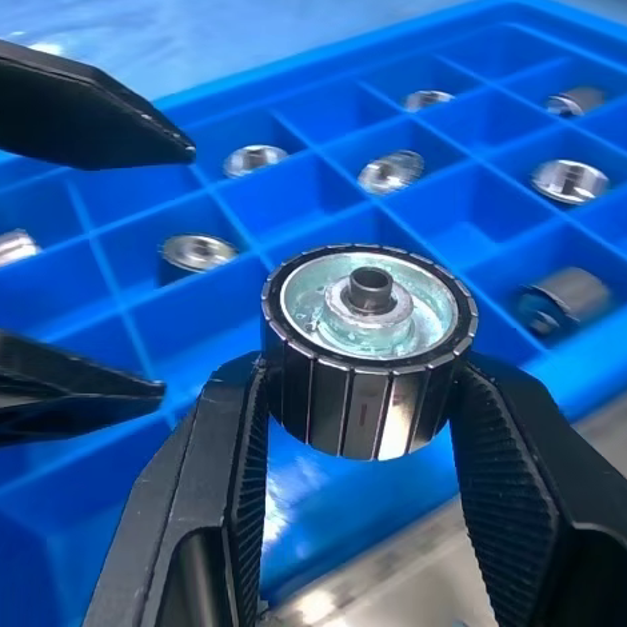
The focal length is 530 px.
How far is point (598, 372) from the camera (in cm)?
13.7
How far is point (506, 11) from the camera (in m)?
0.284
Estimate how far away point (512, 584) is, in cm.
6.7
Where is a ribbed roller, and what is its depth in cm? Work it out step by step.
Location: (370, 326)
Opposite edges: (264, 352), (464, 352)
Size in the image = 464 - 264 = 200 px
Actual size ≈ 3.3 cm
Depth = focal length * actual size / size in the image = 530 * 3.3 / 200 = 8.7 cm
